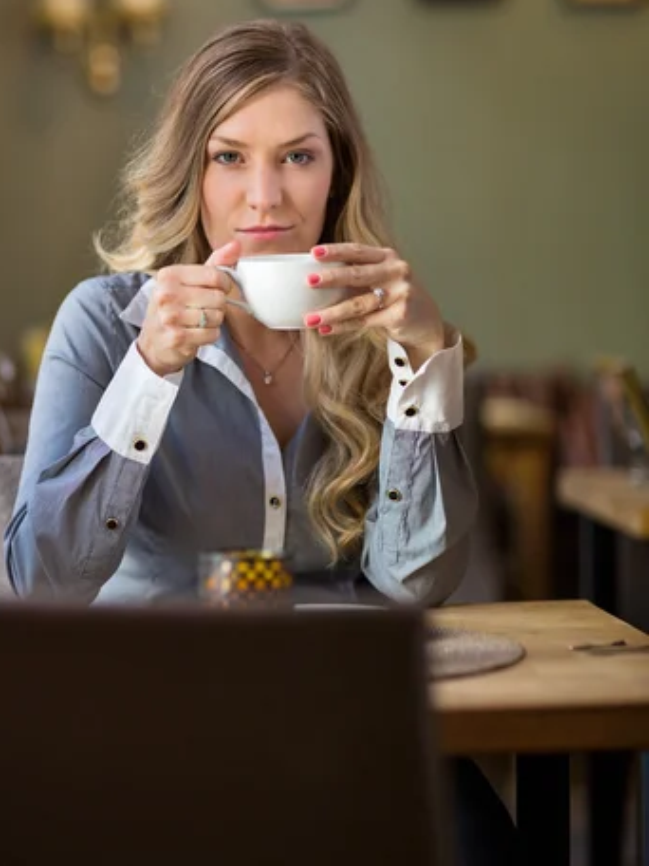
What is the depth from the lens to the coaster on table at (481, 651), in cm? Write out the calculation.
Opposite edges: (426, 654), (524, 654)
True size across the line of sight ≈ 8.5 cm
Size in the image = 524 - 426 = 98 px
Focal length ≈ 1800 px
Distance = focal length × true size / size in the image = 1800 × 8.5 / 98 = 156.1 cm
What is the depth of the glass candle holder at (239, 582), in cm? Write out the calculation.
Opposite edges: (199, 579), (292, 579)
True size across the line of sight ≈ 8.2 cm
Size in the image = 292 - 199 = 93 px
Distance = focal length × true size / size in the image = 1800 × 8.2 / 93 = 158.7 cm
